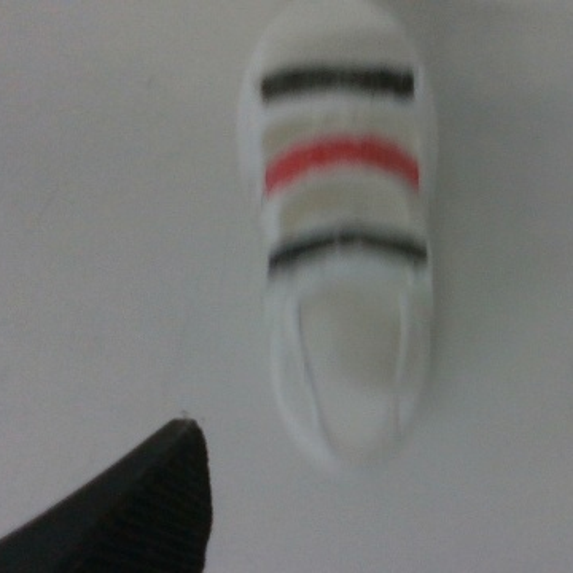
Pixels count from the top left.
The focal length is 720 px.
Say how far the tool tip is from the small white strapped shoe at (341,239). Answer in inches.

Estimated at 2.9 in.

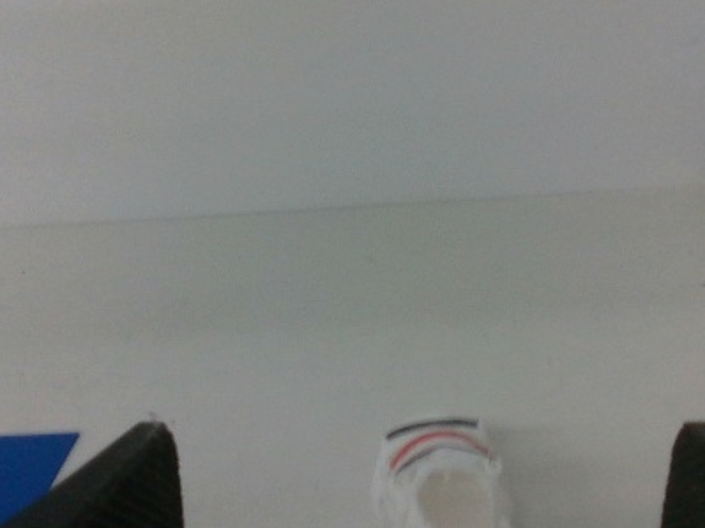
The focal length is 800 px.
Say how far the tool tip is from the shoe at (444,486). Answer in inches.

Estimated at 7.6 in.

